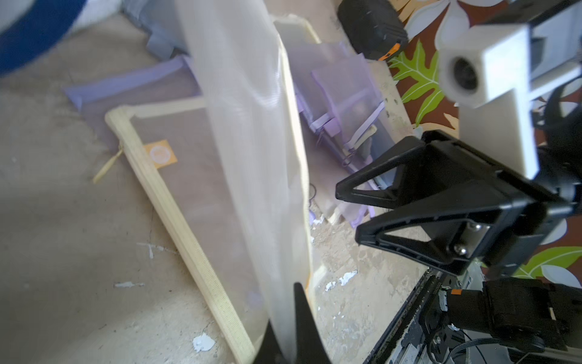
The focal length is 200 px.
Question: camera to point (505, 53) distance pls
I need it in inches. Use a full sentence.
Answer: The camera is separated from point (505, 53) by 3.8 in.

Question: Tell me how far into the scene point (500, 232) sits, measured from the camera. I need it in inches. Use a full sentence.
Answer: Looking through the camera, point (500, 232) is about 4.8 in away.

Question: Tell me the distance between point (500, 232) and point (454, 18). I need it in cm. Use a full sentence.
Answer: The real-world distance between point (500, 232) and point (454, 18) is approximately 69.7 cm.

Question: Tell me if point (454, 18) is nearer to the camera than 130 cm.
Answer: yep

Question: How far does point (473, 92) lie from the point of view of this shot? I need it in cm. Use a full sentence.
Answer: The depth of point (473, 92) is 11.4 cm.

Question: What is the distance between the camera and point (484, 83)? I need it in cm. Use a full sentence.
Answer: The distance between the lens and point (484, 83) is 10.5 cm.

